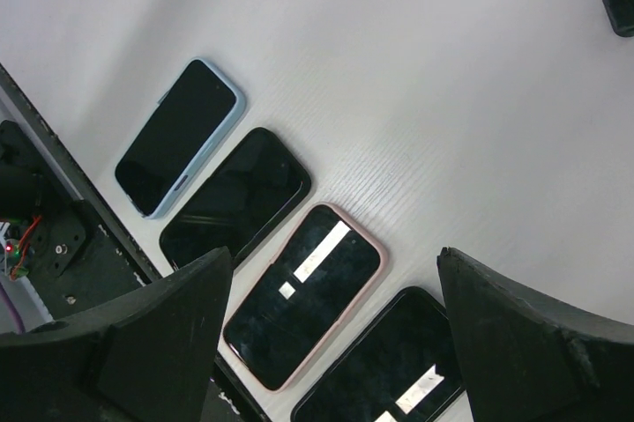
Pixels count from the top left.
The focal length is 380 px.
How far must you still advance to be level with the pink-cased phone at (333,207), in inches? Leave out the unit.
4.3
